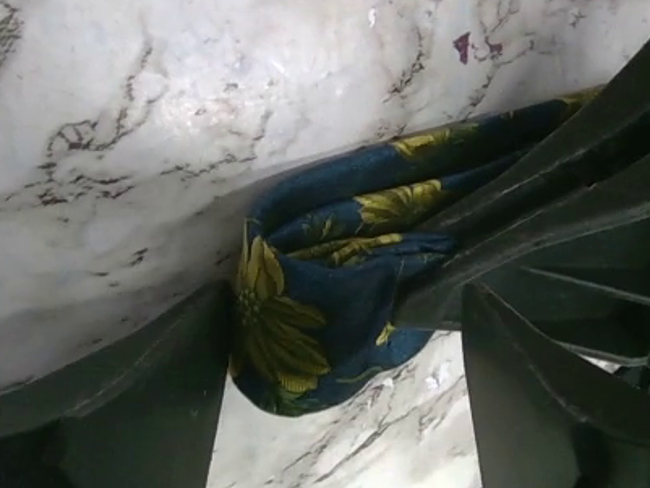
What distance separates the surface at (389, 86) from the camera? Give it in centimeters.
I'd estimate 16.7cm.
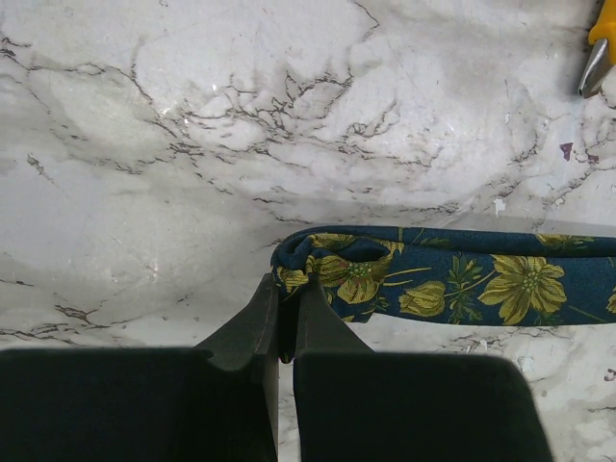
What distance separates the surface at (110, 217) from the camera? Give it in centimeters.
I'd estimate 16.8cm.
